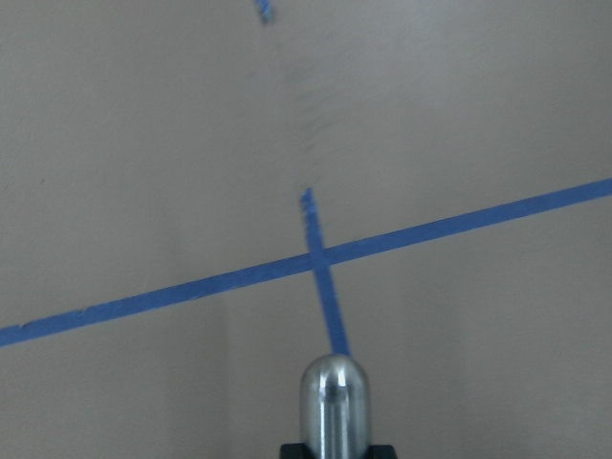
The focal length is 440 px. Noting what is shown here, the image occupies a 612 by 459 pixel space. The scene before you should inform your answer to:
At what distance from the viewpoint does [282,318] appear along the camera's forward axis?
249 mm

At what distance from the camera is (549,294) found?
253 millimetres

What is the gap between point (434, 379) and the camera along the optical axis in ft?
0.805

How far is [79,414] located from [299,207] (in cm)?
16.4

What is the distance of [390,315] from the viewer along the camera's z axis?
25.0 cm

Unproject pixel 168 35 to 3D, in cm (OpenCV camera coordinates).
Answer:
(-8.3, -11.9, 26.9)

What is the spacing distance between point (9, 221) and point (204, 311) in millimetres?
123

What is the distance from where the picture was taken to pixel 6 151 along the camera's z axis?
0.844 feet

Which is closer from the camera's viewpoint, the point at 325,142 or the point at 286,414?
the point at 286,414

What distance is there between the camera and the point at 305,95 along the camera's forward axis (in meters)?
0.267

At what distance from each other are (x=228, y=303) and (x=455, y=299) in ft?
0.421

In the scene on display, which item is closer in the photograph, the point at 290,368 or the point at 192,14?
the point at 290,368

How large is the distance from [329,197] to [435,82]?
9.6 cm

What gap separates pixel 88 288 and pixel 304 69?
0.178 meters

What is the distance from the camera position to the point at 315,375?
17.0 cm

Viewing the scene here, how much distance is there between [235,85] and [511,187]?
0.174 metres

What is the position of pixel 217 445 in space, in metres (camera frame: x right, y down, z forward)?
(-0.048, 0.114, 0.238)

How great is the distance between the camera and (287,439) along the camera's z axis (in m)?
0.239

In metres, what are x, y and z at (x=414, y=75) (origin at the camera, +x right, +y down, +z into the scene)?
(0.066, -0.095, 0.270)

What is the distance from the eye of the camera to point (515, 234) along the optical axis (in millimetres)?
257

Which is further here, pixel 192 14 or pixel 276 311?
pixel 192 14
